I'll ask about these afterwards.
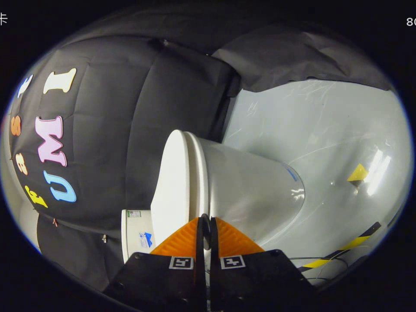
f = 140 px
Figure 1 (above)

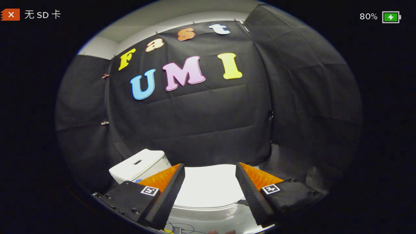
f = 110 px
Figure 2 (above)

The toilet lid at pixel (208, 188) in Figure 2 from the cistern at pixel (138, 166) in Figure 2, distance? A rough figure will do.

36 cm

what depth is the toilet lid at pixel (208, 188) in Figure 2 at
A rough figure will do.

39 cm

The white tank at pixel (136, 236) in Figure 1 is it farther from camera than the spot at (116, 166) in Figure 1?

no

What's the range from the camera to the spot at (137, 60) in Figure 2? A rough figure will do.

80 cm

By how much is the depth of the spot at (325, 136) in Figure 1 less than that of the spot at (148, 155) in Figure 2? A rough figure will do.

23 cm

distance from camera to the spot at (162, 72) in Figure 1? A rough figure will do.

54 cm

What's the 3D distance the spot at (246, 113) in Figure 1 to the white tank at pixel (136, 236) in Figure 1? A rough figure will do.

78 cm

